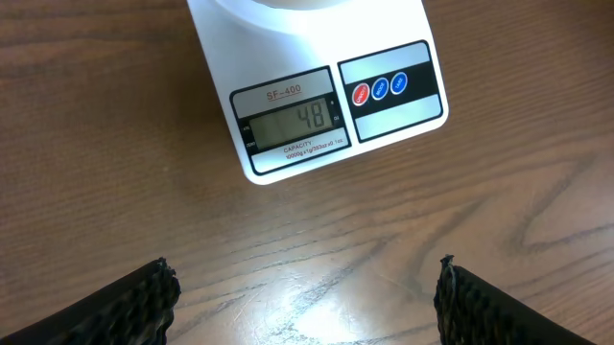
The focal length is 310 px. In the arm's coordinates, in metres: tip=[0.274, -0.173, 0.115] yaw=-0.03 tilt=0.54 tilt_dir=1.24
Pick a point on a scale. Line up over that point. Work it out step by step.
Scale: pixel (288, 58)
Spot straight below the gripper: (276, 231)
Offset right in the picture: about 0.003 m
Offset up in the picture: about 0.112 m
Picture right, in the arm's axes = (cos(yaw), sin(yaw)) = (cos(-0.03), sin(-0.03)) = (1.000, -0.030)
Picture up, in the arm's axes = (-sin(yaw), cos(yaw)) = (0.030, 1.000)
Move = offset right * picture right + offset up * picture up = 0.003 * (1.000, -0.030) + 0.112 * (0.030, 1.000) = (0.006, 0.112) m
Target = tip + move = (0.274, -0.173) + (0.006, 0.112) = (0.280, -0.061) m
Distance to move = sqrt(0.006^2 + 0.112^2) = 0.112 m
Lined up before moving (within 0.02 m)? 0.112 >= 0.02, so no
